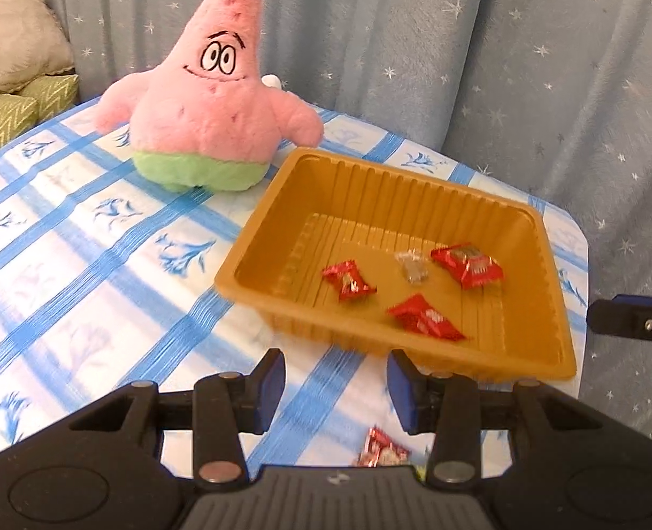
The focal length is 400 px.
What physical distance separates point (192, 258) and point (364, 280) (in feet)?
0.539

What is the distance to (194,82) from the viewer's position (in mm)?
338

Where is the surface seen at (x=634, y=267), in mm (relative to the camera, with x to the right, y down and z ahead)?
(561, 7, 567)

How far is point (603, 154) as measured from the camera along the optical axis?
1.560 feet

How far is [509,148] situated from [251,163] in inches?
17.07

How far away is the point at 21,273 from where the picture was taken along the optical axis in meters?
0.323

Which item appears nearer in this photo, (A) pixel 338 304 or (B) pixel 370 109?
(A) pixel 338 304

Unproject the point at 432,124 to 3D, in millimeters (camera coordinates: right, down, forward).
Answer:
(159, -210, 556)

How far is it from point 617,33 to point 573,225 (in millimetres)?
293

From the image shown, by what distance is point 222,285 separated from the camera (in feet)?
0.870

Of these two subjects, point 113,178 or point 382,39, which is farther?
point 382,39

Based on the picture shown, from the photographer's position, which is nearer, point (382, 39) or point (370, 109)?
point (382, 39)

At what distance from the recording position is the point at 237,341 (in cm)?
31.5

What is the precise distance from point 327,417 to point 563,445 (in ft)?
0.780

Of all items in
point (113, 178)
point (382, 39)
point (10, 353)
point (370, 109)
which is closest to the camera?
point (10, 353)

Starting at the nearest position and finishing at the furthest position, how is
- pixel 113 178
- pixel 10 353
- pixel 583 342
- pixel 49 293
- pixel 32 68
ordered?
1. pixel 10 353
2. pixel 49 293
3. pixel 583 342
4. pixel 113 178
5. pixel 32 68

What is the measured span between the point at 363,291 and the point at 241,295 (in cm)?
12.0

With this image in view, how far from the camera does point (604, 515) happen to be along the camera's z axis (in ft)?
0.134

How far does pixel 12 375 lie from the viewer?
0.831 ft

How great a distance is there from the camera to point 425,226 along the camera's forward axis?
0.416 meters

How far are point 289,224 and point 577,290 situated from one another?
34.2 cm

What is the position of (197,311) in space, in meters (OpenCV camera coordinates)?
(-0.111, 0.040, 0.330)

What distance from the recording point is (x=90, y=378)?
271 mm
